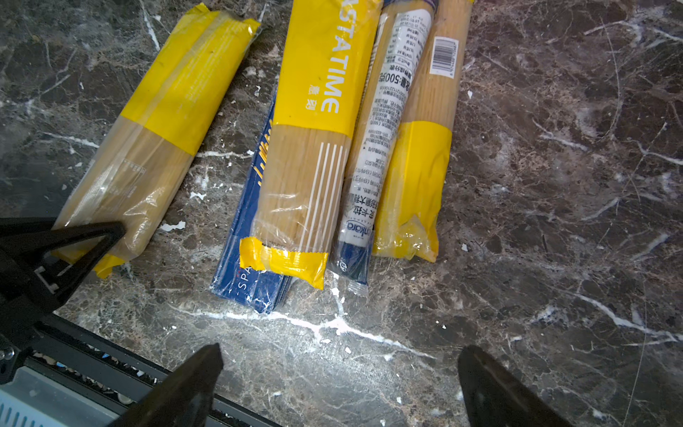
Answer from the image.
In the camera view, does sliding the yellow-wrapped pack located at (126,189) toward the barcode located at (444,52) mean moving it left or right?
Right

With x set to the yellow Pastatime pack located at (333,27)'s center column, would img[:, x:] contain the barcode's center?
Yes

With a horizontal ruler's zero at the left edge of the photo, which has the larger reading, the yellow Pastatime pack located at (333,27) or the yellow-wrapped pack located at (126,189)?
The yellow Pastatime pack

